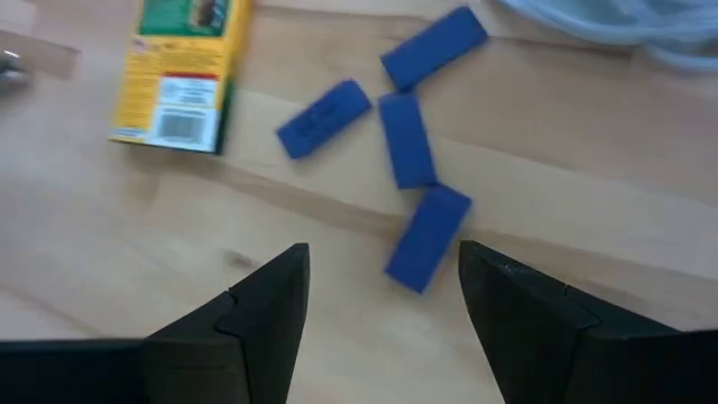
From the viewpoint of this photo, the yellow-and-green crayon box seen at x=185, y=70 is 8.3 inches away.
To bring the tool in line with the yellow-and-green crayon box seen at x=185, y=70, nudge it left.
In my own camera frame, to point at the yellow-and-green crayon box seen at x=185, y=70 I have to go up.
